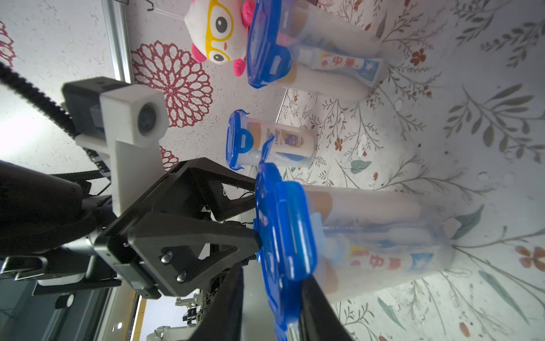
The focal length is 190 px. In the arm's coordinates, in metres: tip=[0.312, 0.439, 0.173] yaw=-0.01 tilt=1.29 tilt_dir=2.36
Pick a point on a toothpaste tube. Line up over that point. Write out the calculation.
Toothpaste tube: at (392, 259)
Going straight down, the gripper lands at: (391, 264)
Error right in the image ≈ -0.003 m
Error up in the image ≈ 0.002 m
Image right, in the arm's axes = (cos(yaw), sin(yaw)) = (cos(-0.01), sin(-0.01)) = (1.000, -0.010)
Image up, in the arm's axes = (-sin(yaw), cos(yaw)) = (0.010, 1.000)
Move = error right * image right + error up * image up = -0.003 * (1.000, -0.010) + 0.002 * (0.010, 1.000) = (-0.003, 0.002) m
Goal = tip + move = (0.312, 0.439) + (-0.003, 0.002) = (0.309, 0.441) m
Length of the move = sqrt((-0.003)^2 + 0.002^2) = 0.004 m
Lined up before moving (within 0.02 m)? 0.004 < 0.02, so yes
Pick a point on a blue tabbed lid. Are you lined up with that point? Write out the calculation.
Blue tabbed lid: at (283, 236)
Going straight down, the gripper lands at: (391, 264)
Error right in the image ≈ 0.015 m, after correcting for the viewing angle (in raw pixels, the point is left of the landing spot)
Error up in the image ≈ 0.018 m
Image right, in the arm's axes = (cos(yaw), sin(yaw)) = (cos(-0.01), sin(-0.01)) = (1.000, -0.010)
Image up, in the arm's axes = (-sin(yaw), cos(yaw)) = (0.010, 1.000)
Move = error right * image right + error up * image up = 0.015 * (1.000, -0.010) + 0.018 * (0.010, 1.000) = (0.015, 0.018) m
Goal = tip + move = (0.312, 0.439) + (0.015, 0.018) = (0.327, 0.457) m
Length of the move = sqrt(0.015^2 + 0.018^2) = 0.023 m
Lined up (within 0.02 m)? 0.023 >= 0.02, so no
